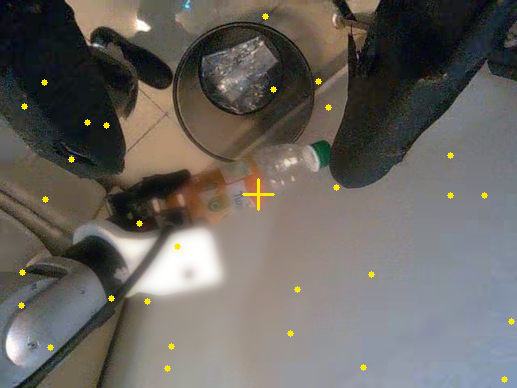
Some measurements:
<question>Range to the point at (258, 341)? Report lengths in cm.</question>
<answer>40.7</answer>
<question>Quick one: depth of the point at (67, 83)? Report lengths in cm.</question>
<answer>7.4</answer>
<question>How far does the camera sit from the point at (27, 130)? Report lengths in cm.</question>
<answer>7.0</answer>
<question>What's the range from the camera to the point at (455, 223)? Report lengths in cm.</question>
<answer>32.6</answer>
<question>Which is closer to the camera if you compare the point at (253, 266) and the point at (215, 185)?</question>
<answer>point at (215, 185)</answer>
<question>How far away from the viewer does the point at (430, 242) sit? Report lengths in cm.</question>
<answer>33.1</answer>
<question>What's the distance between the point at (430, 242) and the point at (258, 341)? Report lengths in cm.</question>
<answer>23.2</answer>
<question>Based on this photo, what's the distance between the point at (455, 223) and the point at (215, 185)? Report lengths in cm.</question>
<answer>24.1</answer>
